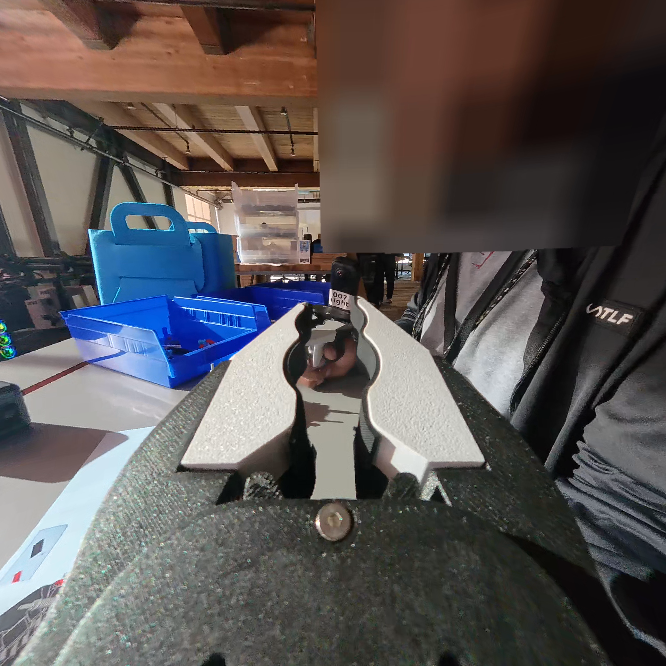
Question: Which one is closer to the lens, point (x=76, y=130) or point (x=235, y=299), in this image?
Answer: point (x=235, y=299)

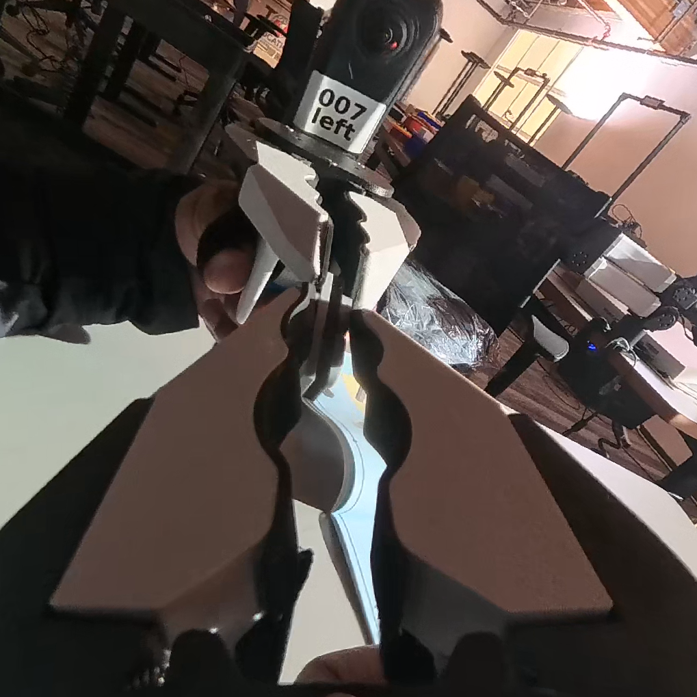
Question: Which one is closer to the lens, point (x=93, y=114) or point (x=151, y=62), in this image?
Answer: point (x=93, y=114)

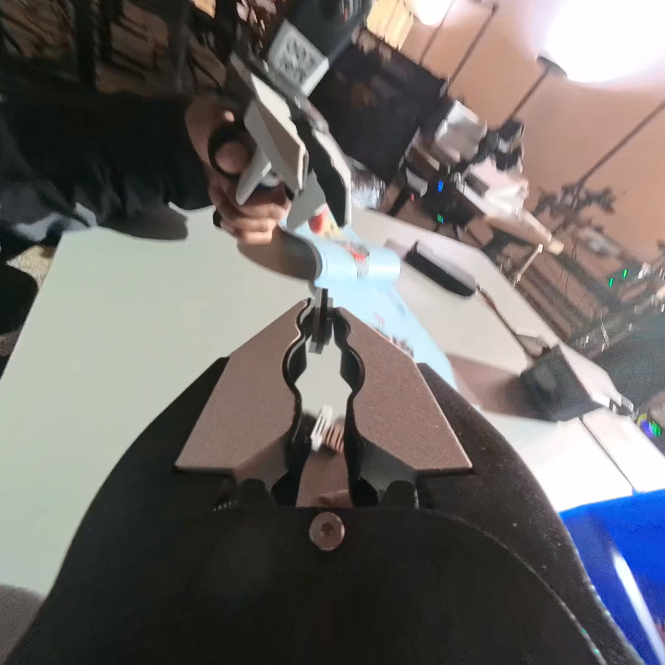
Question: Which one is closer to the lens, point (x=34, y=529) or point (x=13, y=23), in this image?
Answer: point (x=34, y=529)

